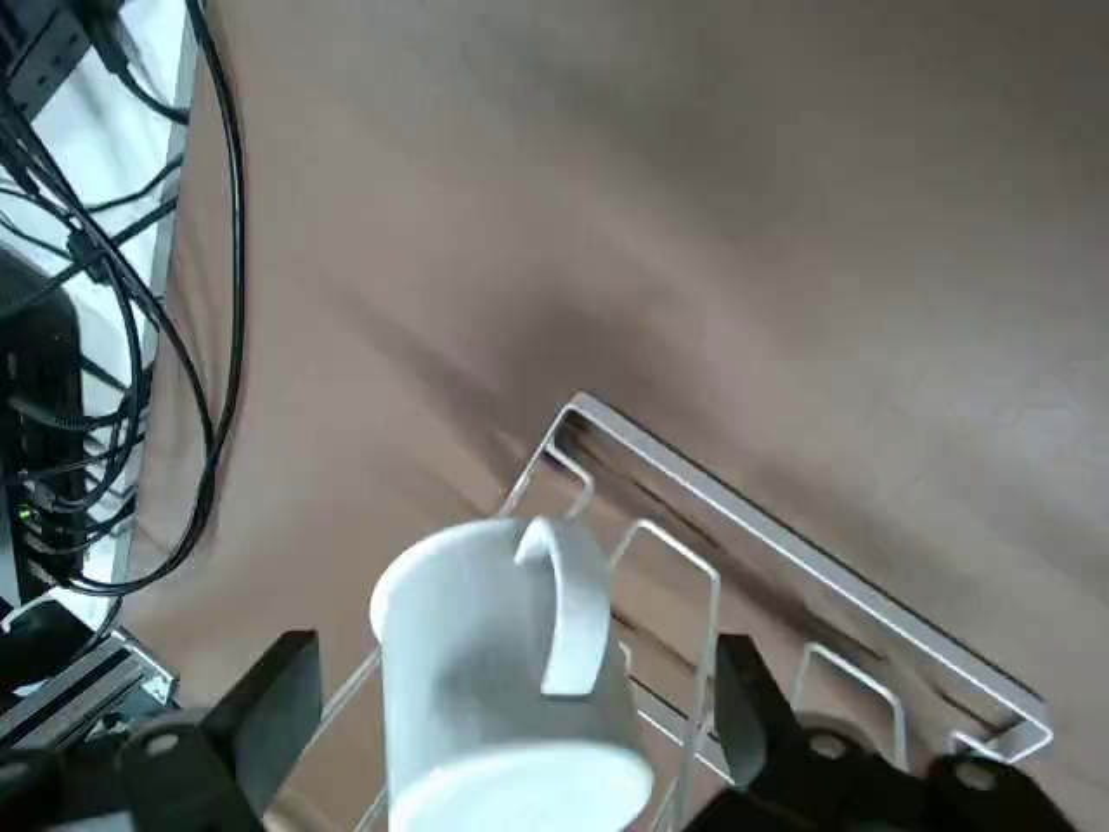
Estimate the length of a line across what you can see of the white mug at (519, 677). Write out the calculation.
True span ~ 6.1 cm
Endpoints: (384, 689), (624, 669)
Apparent span = sqrt((624 - 384)**2 + (689 - 669)**2) = 241 px
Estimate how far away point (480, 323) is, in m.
0.288
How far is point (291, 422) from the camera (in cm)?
36.2
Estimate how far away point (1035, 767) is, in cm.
26.9
